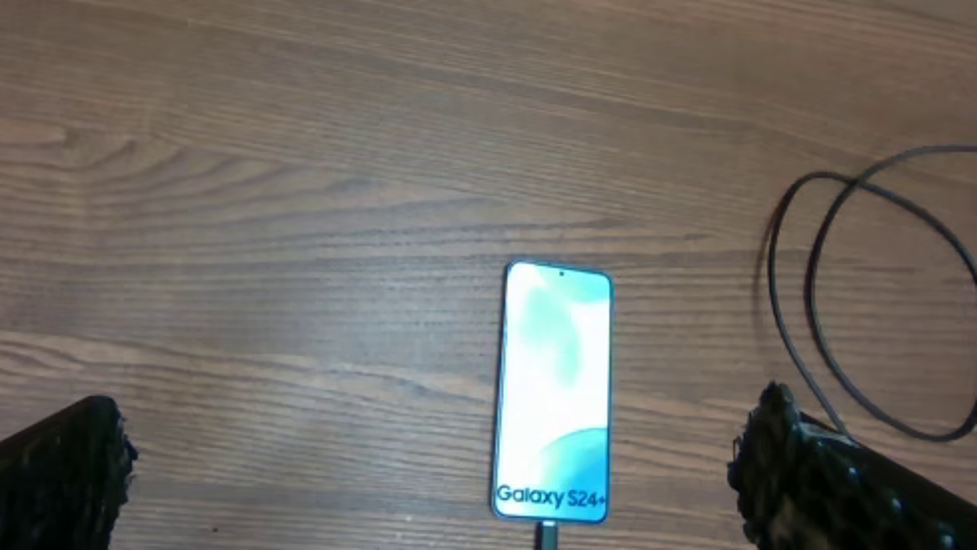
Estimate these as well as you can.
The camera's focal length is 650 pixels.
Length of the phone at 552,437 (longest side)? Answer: 157mm
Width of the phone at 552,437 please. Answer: 74mm
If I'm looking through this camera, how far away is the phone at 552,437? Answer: 408mm
